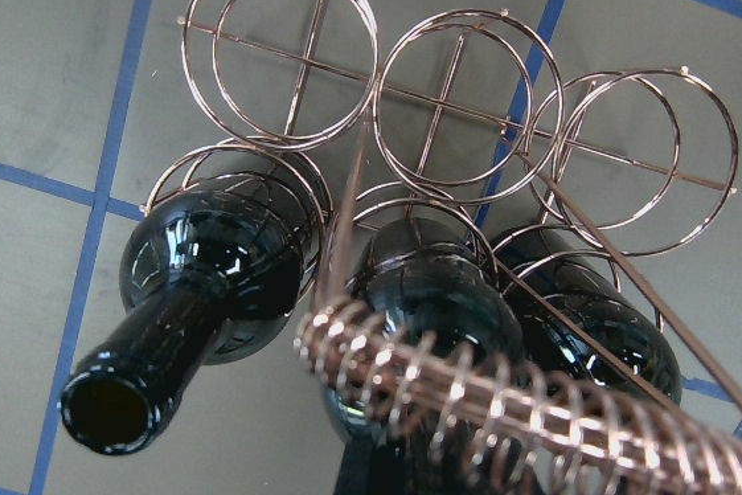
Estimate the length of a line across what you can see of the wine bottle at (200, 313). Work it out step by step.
Real size: about 6.4 cm
Endpoints: (119, 277), (266, 343)
Size in pixels = sqrt((266 - 119)^2 + (343 - 277)^2) = 161 px
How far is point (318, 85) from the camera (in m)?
0.377
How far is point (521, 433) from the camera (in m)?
0.102
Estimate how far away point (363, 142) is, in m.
0.370
